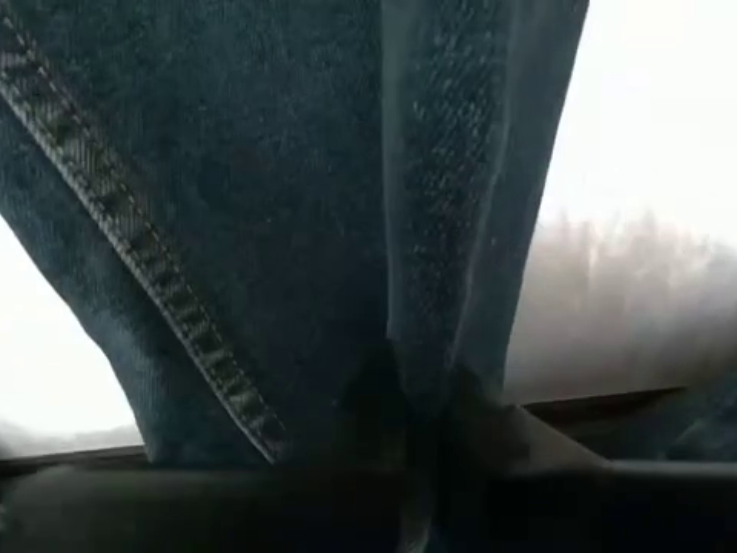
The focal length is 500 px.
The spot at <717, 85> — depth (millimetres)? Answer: Its depth is about 132 millimetres.
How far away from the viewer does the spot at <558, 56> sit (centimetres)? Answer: Around 12.6 centimetres.
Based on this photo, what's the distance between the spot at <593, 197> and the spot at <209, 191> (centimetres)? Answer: roughly 11.5 centimetres
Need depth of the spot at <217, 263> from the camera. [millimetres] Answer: Around 159 millimetres.
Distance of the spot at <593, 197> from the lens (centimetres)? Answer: The depth is 14.9 centimetres.
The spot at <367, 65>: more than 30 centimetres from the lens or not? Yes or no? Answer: No.
